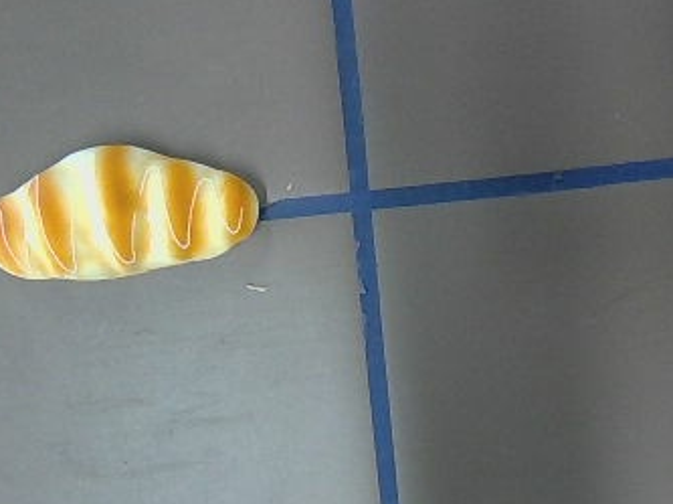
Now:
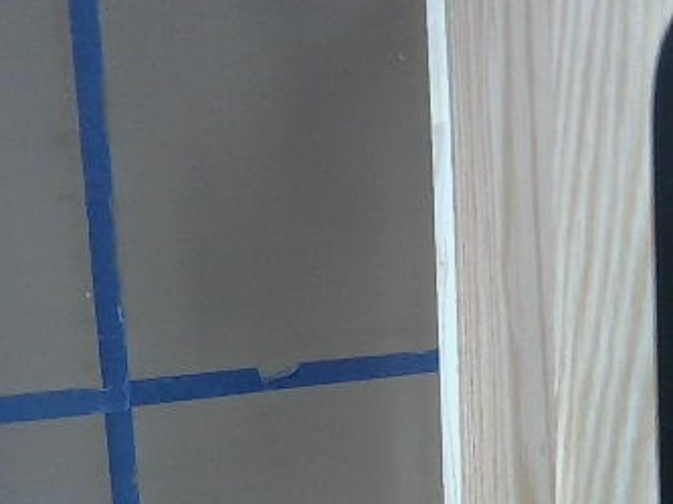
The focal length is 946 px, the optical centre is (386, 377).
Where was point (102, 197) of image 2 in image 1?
out of view
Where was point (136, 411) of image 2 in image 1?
out of view
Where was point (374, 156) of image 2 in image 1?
out of view
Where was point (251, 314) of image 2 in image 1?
out of view
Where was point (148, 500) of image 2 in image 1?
out of view
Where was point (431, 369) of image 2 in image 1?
out of view
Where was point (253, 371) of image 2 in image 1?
out of view
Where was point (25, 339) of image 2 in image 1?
out of view
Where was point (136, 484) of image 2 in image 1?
out of view
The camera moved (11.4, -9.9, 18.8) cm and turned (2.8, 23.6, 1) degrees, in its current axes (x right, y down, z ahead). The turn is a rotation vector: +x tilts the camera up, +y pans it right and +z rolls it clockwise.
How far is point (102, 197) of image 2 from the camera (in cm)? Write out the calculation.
Match in image 1: out of view, so can't triangulate
Estimated depth ≈ 33.9 cm
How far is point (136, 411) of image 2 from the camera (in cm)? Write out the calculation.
Match in image 1: out of view, so can't triangulate
Estimated depth ≈ 35.4 cm
